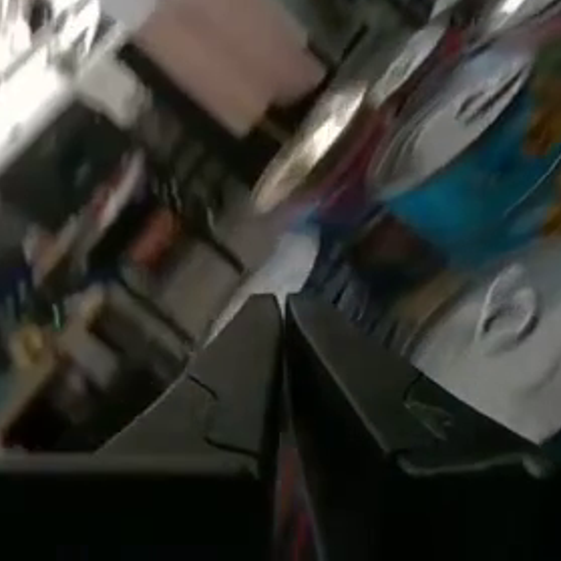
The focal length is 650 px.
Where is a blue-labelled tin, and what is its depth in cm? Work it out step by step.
Position in the image: (469, 177)
Endpoints: (421, 234), (560, 94)
Span in pixels = sqrt((560 - 421)**2 + (234 - 94)**2) = 197 px
Physical span ~ 7.4 cm
Distance from the camera = focal length * physical span / span in pixels = 650 * 7.4 / 197 = 24.4 cm
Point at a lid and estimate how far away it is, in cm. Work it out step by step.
Position in the image: (439, 131)
Endpoints: (382, 188), (517, 53)
Span in pixels = sqrt((517 - 382)**2 + (188 - 53)**2) = 191 px
Physical span ~ 7.7 cm
Distance from the camera = focal length * physical span / span in pixels = 650 * 7.7 / 191 = 26.2 cm
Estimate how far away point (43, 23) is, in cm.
405.8
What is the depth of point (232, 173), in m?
4.546
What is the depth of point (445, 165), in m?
0.248
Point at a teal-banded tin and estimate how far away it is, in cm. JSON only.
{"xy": [549, 342], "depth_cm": 18.5}
